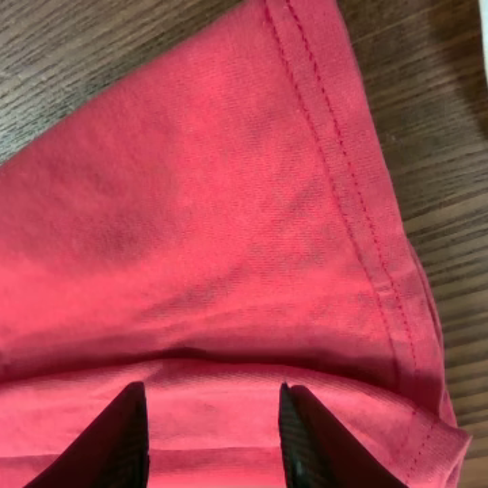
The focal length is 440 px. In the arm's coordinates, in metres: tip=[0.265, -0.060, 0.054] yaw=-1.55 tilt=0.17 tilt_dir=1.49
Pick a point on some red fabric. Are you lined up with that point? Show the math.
Red fabric: at (175, 255)
Spot straight below the gripper: (253, 276)
Gap right in the picture ≈ -0.027 m
Gap up in the picture ≈ 0.005 m
Picture right, in the arm's axes = (cos(yaw), sin(yaw)) = (cos(-1.55), sin(-1.55)) = (0.021, -1.000)
Picture up, in the arm's axes = (-sin(yaw), cos(yaw)) = (1.000, 0.021)
Move = gap right × picture right + gap up × picture up = -0.027 × (0.021, -1.000) + 0.005 × (1.000, 0.021) = (0.004, 0.027) m
Goal = tip + move = (0.265, -0.060) + (0.004, 0.027) = (0.269, -0.033) m
Length of the move = √(0.004² + 0.027²) = 0.027 m
Lined up (within 0.02 m)? 0.027 ≥ 0.02, so no
